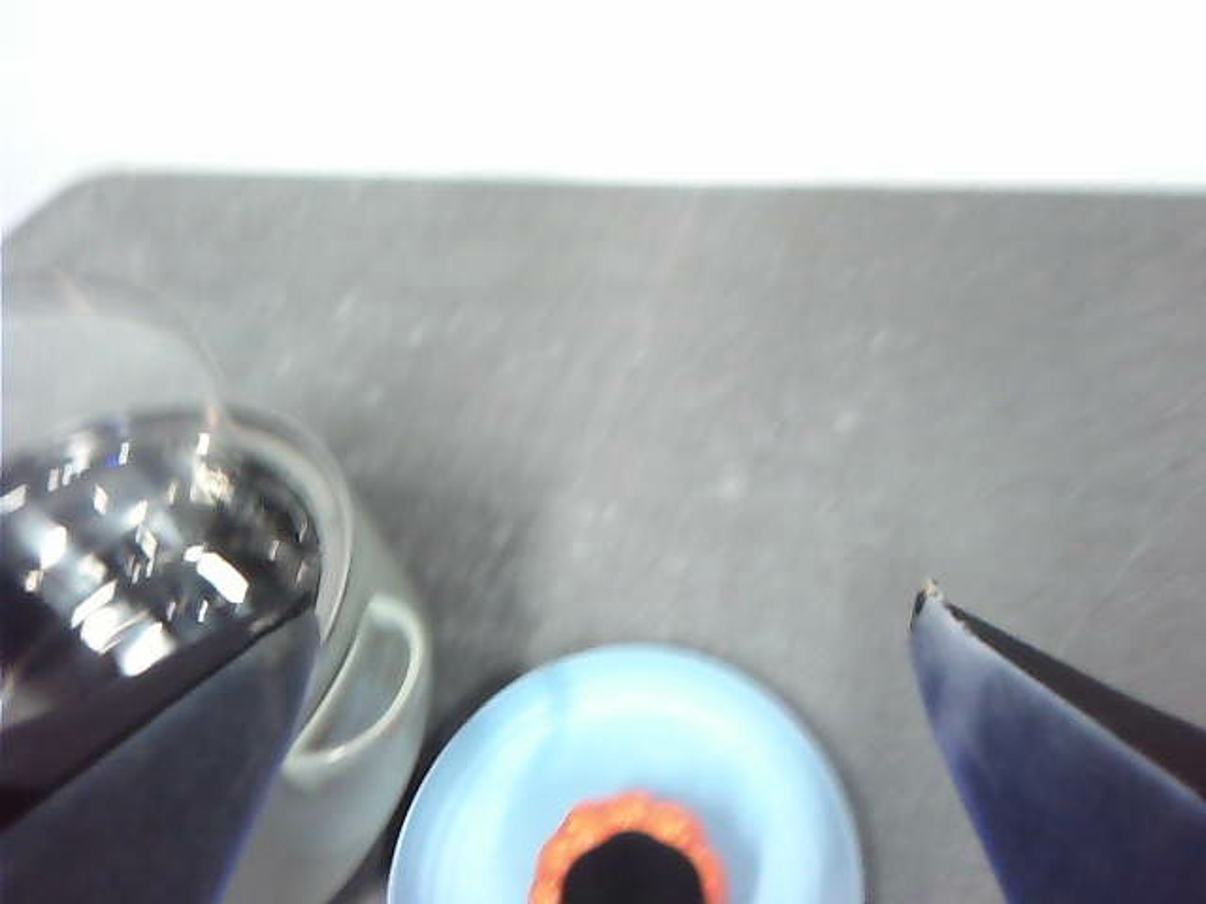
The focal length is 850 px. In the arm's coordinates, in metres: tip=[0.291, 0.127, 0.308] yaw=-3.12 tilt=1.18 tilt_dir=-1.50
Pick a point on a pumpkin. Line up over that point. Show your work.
Pumpkin: pixel (630, 814)
Going straight down, the gripper lands: below the picture
Error right in the picture ≈ -0.017 m
Error up in the picture ≈ 0.067 m
Picture right, in the arm's axes = (cos(yaw), sin(yaw)) = (cos(-3.12), sin(-3.12)) = (-1.000, -0.022)
Picture up, in the arm's axes = (-sin(yaw), cos(yaw)) = (0.022, -1.000)
Move = error right * picture right + error up * picture up = -0.017 * (-1.000, -0.022) + 0.067 * (0.022, -1.000) = (0.018, -0.067) m
Goal = tip + move = (0.291, 0.127) + (0.018, -0.067) = (0.309, 0.060) m
Length of the move = sqrt(0.018^2 + (-0.067)^2) = 0.069 m
Lined up before the move (within 0.02 m)? 0.069 >= 0.02, so no
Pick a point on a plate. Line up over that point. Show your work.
Plate: pixel (752, 756)
Going straight down, the gripper lands: below the picture
Error right in the picture ≈ 0.038 m
Error up in the picture ≈ 0.112 m
Picture right, in the arm's axes = (cos(yaw), sin(yaw)) = (cos(-3.12), sin(-3.12)) = (-1.000, -0.022)
Picture up, in the arm's axes = (-sin(yaw), cos(yaw)) = (0.022, -1.000)
Move = error right * picture right + error up * picture up = 0.038 * (-1.000, -0.022) + 0.112 * (0.022, -1.000) = (-0.036, -0.113) m
Goal = tip + move = (0.291, 0.127) + (-0.036, -0.113) = (0.255, 0.014) m
Length of the move = sqrt((-0.036)^2 + (-0.113)^2) = 0.119 m
Lined up before the move (within 0.02 m)? 0.119 >= 0.02, so no
